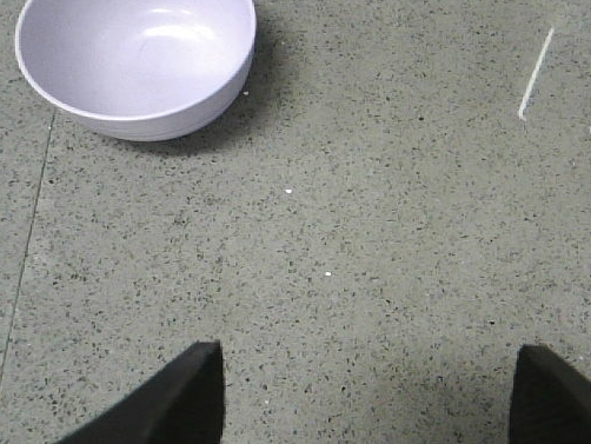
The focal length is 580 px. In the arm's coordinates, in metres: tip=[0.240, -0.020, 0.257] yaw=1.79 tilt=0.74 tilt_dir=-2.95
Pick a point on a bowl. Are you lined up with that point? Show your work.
Bowl: pixel (144, 58)
Spot straight below the gripper: (352, 436)
Offset right in the image ≈ -0.143 m
Offset up in the image ≈ 0.233 m
Image right, in the arm's axes = (cos(yaw), sin(yaw)) = (cos(1.79), sin(1.79)) = (-0.217, 0.976)
Image up, in the arm's axes = (-sin(yaw), cos(yaw)) = (-0.976, -0.217)
Move = offset right × image right + offset up × image up = -0.143 × (-0.217, 0.976) + 0.233 × (-0.976, -0.217) = (-0.196, -0.190) m
Target = tip + move = (0.240, -0.020) + (-0.196, -0.190) = (0.044, -0.210) m
Length of the move = √((-0.196)² + (-0.190)²) = 0.273 m
Lined up (within 0.02 m)? 0.273 ≥ 0.02, so no
